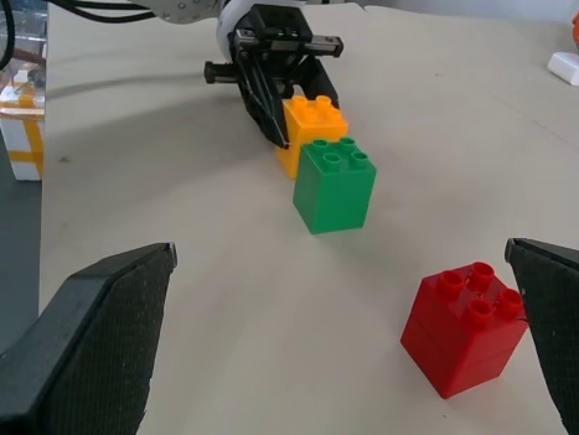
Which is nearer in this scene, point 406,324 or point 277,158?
point 406,324

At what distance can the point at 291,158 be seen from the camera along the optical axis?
11.98 inches

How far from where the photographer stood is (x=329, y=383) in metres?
0.199

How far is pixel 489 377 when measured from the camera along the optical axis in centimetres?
20.0

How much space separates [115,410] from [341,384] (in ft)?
0.460

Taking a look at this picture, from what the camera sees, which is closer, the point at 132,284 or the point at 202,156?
the point at 132,284

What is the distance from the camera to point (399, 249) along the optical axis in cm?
27.3

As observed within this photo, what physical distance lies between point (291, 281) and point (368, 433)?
0.279 feet

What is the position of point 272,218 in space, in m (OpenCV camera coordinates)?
(-0.010, 0.001, 0.286)

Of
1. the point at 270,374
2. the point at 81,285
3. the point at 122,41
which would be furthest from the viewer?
the point at 122,41

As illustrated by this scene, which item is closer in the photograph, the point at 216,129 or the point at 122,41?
the point at 216,129

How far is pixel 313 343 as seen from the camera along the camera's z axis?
214 millimetres

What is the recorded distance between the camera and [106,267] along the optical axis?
8.4 cm

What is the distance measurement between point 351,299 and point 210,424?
0.090 m

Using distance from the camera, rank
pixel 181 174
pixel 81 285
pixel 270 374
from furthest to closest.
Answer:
pixel 181 174
pixel 270 374
pixel 81 285

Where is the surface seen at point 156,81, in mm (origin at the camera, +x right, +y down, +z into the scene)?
(-107, -111, 407)

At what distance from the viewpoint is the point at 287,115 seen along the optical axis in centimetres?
30.0

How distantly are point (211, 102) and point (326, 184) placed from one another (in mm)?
179

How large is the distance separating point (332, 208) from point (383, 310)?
0.061m

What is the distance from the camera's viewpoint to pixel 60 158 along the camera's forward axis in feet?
0.999

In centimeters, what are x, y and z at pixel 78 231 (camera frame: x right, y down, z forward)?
(-10.7, 0.7, 25.7)

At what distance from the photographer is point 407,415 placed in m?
0.189

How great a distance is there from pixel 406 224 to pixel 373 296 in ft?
0.224
